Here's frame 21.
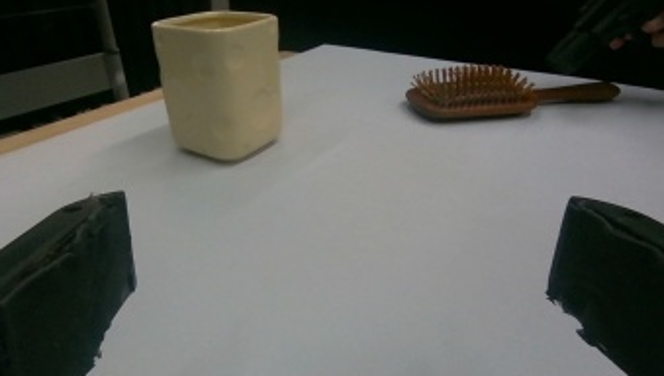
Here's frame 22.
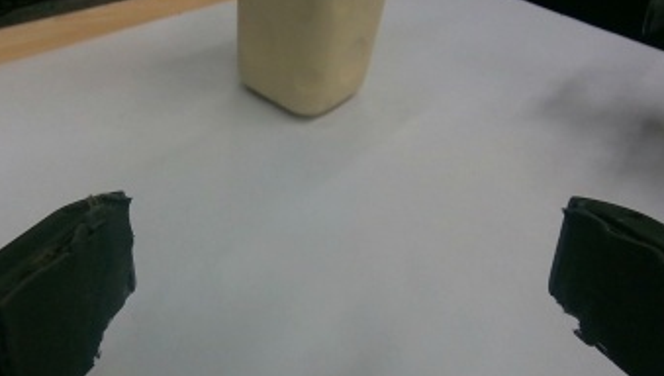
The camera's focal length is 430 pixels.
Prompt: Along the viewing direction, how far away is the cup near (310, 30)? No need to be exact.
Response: 263 mm.

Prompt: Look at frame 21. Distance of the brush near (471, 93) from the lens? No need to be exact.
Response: 461 mm.

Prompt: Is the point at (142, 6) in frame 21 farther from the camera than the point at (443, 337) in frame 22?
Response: Yes.

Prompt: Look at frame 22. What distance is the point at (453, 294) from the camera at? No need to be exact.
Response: 228 mm.

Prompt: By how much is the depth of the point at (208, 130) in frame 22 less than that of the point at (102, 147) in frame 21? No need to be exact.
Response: 100 mm.

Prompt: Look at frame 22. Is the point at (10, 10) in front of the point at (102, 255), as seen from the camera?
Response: No.

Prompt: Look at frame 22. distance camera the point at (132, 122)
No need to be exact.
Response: 280 mm.

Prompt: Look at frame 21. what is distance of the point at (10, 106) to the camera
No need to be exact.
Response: 1476 mm.

